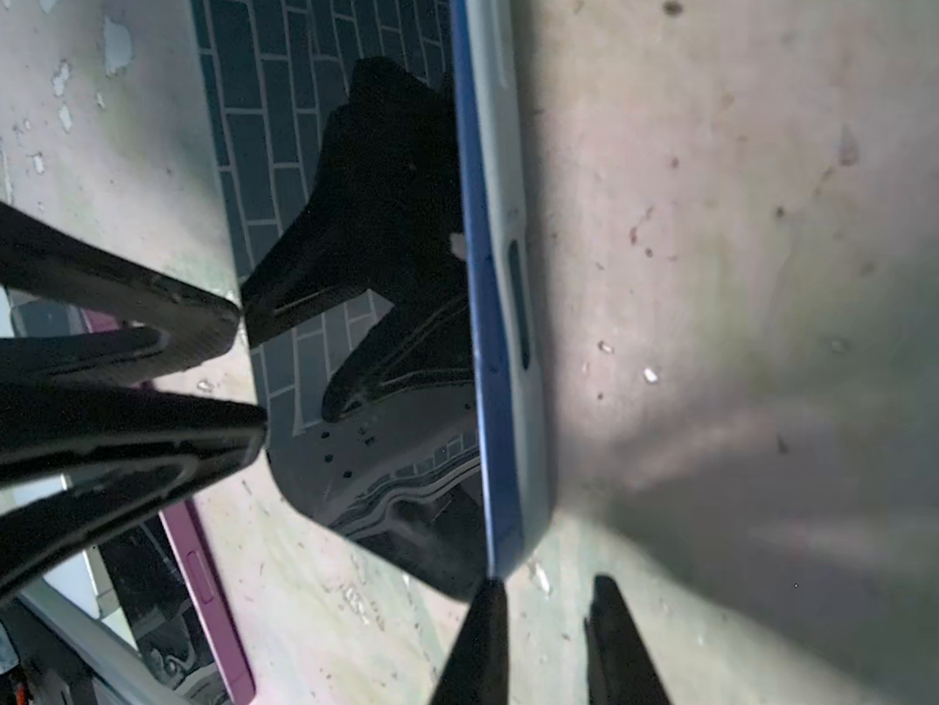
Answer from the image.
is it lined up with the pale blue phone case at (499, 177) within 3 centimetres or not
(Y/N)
N
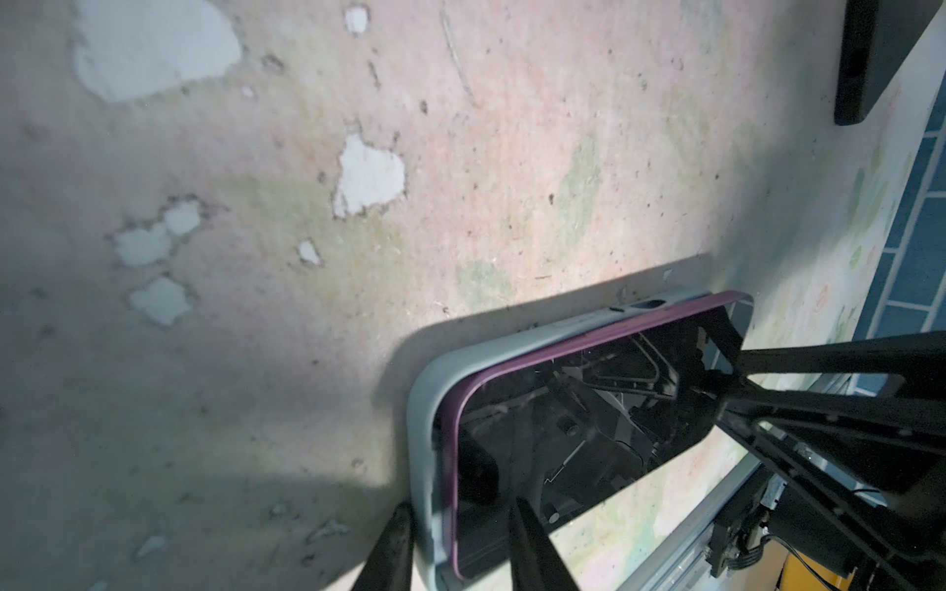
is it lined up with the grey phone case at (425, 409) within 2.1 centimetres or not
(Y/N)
N
